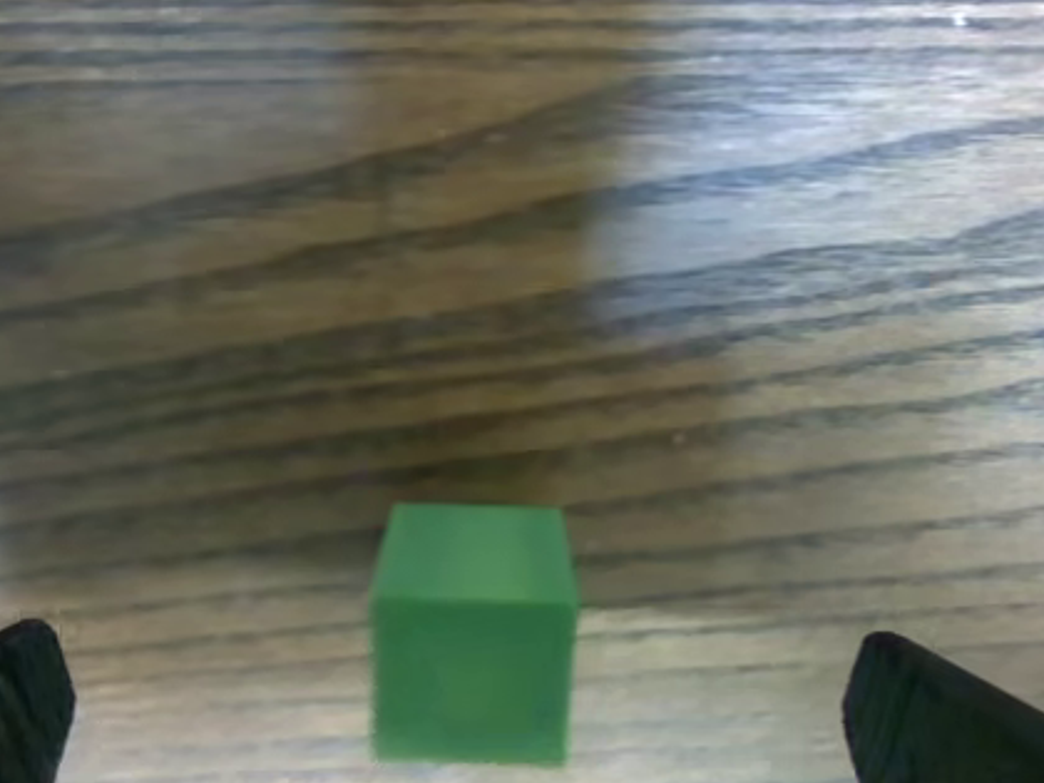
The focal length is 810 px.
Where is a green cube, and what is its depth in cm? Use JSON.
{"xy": [476, 637], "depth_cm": 9.8}
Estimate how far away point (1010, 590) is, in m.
0.125
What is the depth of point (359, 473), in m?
0.121
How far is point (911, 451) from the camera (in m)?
0.118
